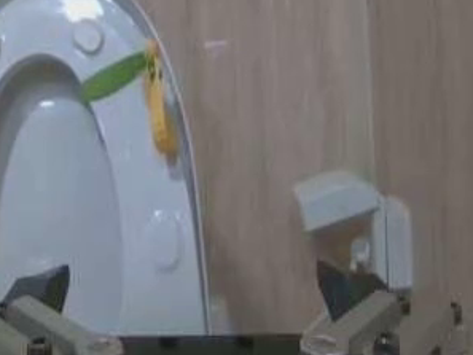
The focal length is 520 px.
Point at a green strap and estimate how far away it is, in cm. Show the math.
Position in the image: (112, 78)
Opposite edges: (83, 95), (146, 59)
Size in the image = √((146 − 83)² + (95 − 59)²) = 73 px
Real size ≈ 8.1 cm
Depth = focal length × real size / size in the image = 520 × 8.1 / 73 = 57.7 cm
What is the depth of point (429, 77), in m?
0.646
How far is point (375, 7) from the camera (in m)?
0.836
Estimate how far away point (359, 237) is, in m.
0.788
